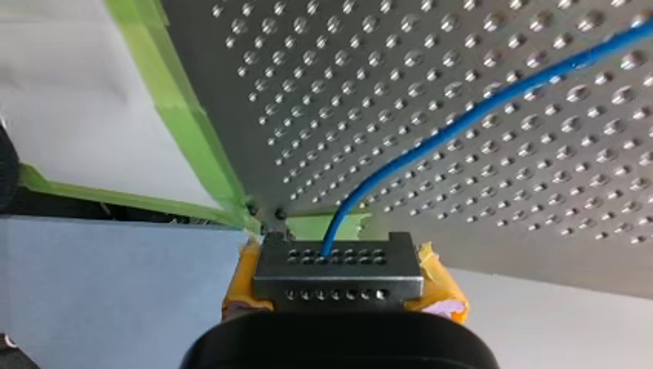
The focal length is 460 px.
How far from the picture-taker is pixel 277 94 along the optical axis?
0.30 metres

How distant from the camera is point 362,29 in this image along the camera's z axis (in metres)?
0.25

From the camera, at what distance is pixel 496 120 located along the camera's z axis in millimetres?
268

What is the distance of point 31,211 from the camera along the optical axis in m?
0.57

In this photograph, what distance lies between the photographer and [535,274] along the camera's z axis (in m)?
0.36

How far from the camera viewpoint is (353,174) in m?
0.34

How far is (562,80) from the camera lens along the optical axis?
0.23 m

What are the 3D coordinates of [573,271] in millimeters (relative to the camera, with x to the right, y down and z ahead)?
(181, 55, 344)

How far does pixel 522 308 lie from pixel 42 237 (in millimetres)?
529

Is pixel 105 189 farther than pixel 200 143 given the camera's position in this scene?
Yes

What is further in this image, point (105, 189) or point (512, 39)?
point (105, 189)

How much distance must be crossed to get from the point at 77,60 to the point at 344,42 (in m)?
0.22

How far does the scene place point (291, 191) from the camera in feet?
1.26

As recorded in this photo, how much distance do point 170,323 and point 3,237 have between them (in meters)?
0.23

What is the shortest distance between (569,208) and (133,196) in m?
0.41

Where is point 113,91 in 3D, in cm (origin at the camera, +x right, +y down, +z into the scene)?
(-16.8, -8.3, 36.3)

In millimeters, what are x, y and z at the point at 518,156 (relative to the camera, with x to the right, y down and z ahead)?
(114, -25, 279)

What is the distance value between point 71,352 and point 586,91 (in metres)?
0.77

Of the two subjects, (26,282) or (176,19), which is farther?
(26,282)

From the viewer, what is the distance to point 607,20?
0.20 meters

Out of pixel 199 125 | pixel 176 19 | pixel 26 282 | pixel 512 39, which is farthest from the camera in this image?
pixel 26 282

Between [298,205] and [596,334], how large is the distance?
284 mm

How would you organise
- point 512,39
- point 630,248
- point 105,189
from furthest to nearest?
point 105,189 → point 630,248 → point 512,39
